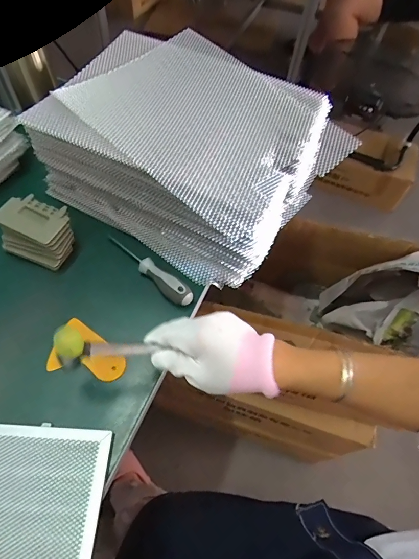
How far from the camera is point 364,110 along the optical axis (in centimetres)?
122.8

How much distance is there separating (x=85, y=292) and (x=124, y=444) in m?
0.205

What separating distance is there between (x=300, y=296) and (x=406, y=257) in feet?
0.849

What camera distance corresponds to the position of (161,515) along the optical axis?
1.819 feet

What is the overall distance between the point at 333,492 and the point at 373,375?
40.13 inches

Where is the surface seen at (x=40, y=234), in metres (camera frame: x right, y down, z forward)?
(-0.208, -0.056, 0.444)

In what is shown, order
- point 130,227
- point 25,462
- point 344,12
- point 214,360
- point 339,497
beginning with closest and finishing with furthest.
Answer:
point 214,360 < point 25,462 < point 130,227 < point 339,497 < point 344,12

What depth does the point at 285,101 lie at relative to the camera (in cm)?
49.7

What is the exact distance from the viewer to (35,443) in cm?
37.9

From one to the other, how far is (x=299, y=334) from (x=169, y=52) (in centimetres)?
46.5

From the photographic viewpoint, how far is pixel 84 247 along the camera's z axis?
20.26 inches

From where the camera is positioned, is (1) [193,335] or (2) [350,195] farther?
(2) [350,195]

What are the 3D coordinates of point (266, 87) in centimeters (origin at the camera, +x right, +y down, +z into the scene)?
(8.0, -26.9, 50.3)

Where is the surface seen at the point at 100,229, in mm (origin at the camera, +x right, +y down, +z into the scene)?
(-158, -73, 525)

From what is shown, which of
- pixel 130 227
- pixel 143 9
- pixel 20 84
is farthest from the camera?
pixel 143 9

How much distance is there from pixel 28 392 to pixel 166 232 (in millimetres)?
264

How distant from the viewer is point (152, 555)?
0.516 m

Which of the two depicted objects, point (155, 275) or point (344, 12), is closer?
point (155, 275)

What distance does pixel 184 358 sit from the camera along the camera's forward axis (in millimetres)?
343

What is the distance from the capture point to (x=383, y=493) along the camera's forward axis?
3.666ft

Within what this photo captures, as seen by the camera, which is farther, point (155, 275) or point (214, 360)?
point (155, 275)

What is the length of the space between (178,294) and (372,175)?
1.300 metres

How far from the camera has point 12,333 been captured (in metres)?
0.457
